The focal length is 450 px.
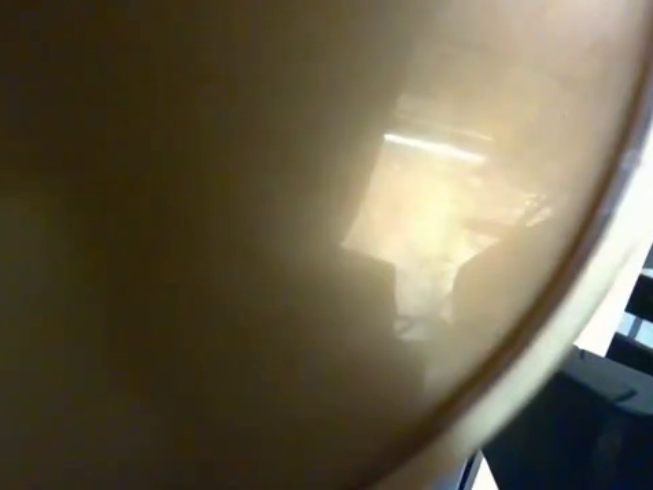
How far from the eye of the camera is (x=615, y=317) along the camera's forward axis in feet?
0.933

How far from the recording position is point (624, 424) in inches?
2.42

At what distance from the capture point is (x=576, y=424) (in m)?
0.069

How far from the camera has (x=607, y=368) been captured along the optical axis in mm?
75
